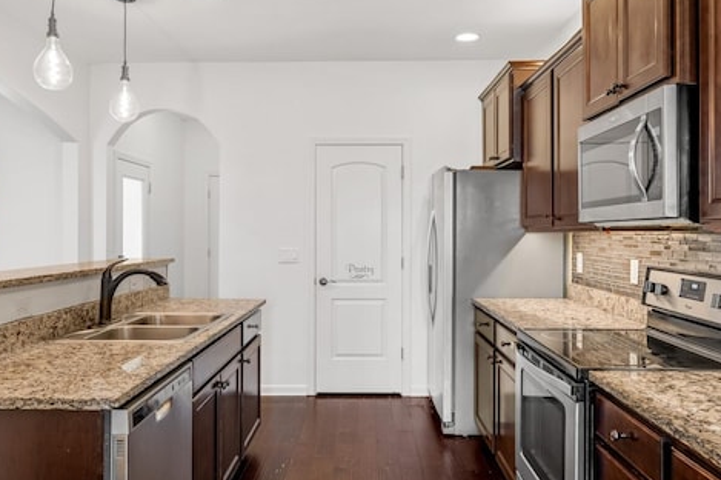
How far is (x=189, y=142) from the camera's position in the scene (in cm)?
664

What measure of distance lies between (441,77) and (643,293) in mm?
2608

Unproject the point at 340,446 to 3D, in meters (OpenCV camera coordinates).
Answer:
(-0.12, 1.25, 3.53)

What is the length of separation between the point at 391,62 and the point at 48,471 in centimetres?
381

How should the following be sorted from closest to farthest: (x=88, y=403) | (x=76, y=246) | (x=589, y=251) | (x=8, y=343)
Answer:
(x=88, y=403) → (x=8, y=343) → (x=589, y=251) → (x=76, y=246)

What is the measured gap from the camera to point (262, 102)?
4.61 meters

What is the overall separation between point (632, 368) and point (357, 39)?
2.98 meters

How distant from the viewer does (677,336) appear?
87.9 inches

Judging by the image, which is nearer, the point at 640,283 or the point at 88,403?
the point at 88,403

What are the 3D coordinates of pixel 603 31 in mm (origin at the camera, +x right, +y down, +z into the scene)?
(911, -782, 2172)

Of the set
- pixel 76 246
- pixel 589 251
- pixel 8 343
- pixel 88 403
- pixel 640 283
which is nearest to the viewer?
pixel 88 403

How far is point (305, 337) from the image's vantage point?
15.2 feet

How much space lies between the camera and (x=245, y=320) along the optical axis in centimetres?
310

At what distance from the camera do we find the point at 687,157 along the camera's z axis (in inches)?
66.5

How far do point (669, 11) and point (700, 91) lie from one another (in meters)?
0.27

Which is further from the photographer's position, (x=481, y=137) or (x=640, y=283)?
(x=481, y=137)

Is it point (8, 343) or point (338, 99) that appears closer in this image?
point (8, 343)

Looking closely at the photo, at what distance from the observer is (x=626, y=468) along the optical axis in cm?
161

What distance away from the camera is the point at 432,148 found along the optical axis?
15.1 feet

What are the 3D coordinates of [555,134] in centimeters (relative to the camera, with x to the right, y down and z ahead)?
(104, -56, 308)

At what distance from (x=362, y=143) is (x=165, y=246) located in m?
2.70

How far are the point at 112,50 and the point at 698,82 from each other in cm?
393

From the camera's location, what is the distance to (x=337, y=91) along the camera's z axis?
460cm
